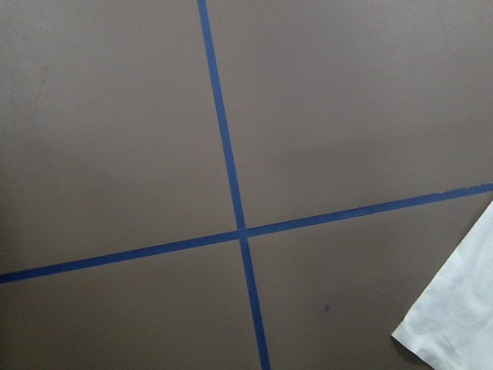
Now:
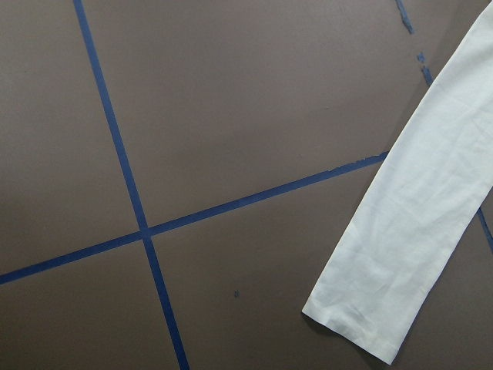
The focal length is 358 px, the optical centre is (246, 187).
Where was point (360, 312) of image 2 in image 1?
[451, 344]
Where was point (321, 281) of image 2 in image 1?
[416, 308]
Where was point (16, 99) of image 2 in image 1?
[127, 79]
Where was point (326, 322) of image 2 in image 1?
[416, 350]
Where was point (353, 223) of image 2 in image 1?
[458, 252]
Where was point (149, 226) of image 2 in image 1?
[246, 227]
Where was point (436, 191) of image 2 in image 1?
out of view
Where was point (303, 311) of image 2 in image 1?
[393, 335]
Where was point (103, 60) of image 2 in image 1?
[217, 48]
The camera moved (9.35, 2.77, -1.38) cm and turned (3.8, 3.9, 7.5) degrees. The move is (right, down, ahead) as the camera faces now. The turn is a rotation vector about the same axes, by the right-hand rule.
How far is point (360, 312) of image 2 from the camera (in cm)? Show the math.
Match in image 1: (451, 344)
Lens distortion: small
With the camera's turn undone = (451, 344) rotated by (-3.8, -3.9, -7.5) degrees = (445, 340)
Shift in x = 445 - 360 = 85 px
Pixels from centre = 445 - 246 = 199 px
Depth = (focal length * move right - pixels from centre * move ahead) / shift = (358 * 9.35 - 199 * (-1.38)) / 85 = (3347.3 - (-274.62)) / 85 = 3621.92 / 85 = 42.6 cm
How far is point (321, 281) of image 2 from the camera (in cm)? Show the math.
Match in image 1: (416, 308)
Lens distortion: small
With the camera's turn undone = (416, 308) rotated by (-3.8, -3.9, -7.5) degrees = (406, 309)
Shift in x = 406 - 321 = 85 px
Pixels from centre = 406 - 246 = 160 px
Depth = (focal length * move right - pixels from centre * move ahead) / shift = (358 * 9.35 - 160 * (-1.38)) / 85 = (3347.3 - (-220.8)) / 85 = 3568.1 / 85 = 42.0 cm
